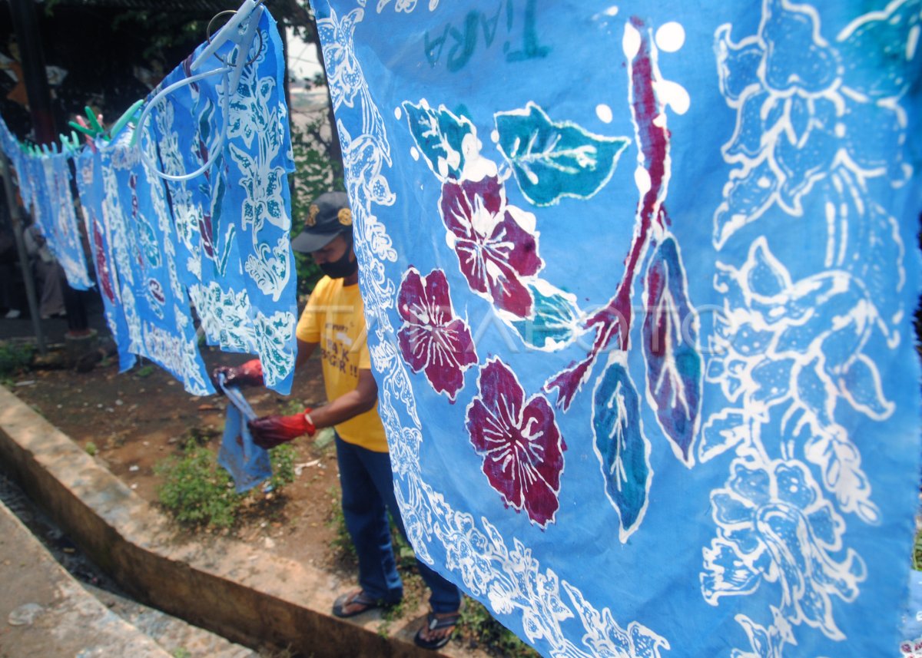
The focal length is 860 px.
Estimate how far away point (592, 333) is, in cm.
173.4
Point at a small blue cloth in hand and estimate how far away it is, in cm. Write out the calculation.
Location: (241, 444)
Opposite edges: (222, 375), (250, 488)
Size in pixels = √((250 - 222)² + (488 - 375)²) = 116 px
Real size ≈ 46.8 cm
Depth = focal length · real size / size in pixels = 860 · 46.8 / 116 = 347.0 cm
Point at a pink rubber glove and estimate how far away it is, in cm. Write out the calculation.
Location: (280, 428)
Opposite edges: (250, 433), (313, 422)
Size in pixels = √((313 - 250)² + (433 - 422)²) = 64 px
Real size ≈ 22.2 cm
Depth = focal length · real size / size in pixels = 860 · 22.2 / 64 = 298.3 cm
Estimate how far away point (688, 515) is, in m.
1.65
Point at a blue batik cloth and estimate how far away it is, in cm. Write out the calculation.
Location: (233, 201)
Opposite edges: (220, 49), (269, 386)
Size in pixels = √((269 - 220)² + (386 - 49)²) = 341 px
Real size ≈ 100.0 cm
Depth = focal length · real size / size in pixels = 860 · 100.0 / 341 = 252.2 cm
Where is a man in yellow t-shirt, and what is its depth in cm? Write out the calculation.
Location: (352, 421)
Opposite edges: (312, 207), (422, 646)
Size in pixels = √((422 - 312)² + (646 - 207)²) = 453 px
Real size ≈ 158.5 cm
Depth = focal length · real size / size in pixels = 860 · 158.5 / 453 = 300.9 cm
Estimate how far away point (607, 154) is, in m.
1.66
